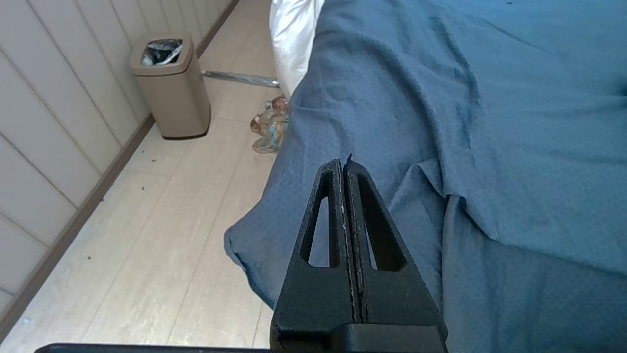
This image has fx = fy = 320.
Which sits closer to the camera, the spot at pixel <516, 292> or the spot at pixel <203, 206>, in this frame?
the spot at pixel <516, 292>
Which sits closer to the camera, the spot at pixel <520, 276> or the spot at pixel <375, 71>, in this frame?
the spot at pixel <520, 276>
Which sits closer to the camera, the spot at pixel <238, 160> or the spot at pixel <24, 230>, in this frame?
the spot at pixel <24, 230>
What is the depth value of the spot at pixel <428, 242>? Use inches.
around 12.2 inches
